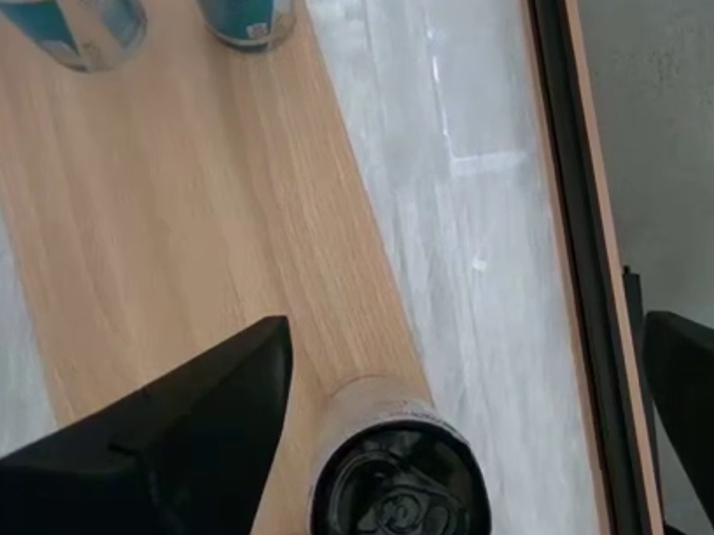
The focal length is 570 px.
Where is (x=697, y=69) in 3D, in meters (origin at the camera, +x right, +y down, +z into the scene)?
(0.815, -0.476, 1.273)

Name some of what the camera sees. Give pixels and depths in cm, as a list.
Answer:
- dark-topped can [398,500]: 16.4 cm

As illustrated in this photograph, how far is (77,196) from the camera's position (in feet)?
1.085

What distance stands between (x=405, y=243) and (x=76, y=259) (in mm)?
193

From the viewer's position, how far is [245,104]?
0.338m

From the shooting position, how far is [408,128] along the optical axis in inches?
15.15

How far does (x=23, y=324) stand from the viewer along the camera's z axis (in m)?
0.367

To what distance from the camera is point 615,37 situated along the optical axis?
4.179 feet

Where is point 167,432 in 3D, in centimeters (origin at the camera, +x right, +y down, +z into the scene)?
(-2.1, 1.8, 6.6)

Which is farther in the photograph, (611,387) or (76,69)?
(611,387)

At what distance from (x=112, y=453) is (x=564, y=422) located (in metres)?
0.357

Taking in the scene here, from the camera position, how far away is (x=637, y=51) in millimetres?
1272

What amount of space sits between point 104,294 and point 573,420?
0.976ft

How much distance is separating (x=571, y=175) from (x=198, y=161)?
24.1cm

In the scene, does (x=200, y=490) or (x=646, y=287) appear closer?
(x=200, y=490)

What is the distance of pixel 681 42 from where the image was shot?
1.277 meters

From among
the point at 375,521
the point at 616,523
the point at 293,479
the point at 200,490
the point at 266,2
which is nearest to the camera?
the point at 200,490

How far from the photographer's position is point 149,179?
1.092 feet
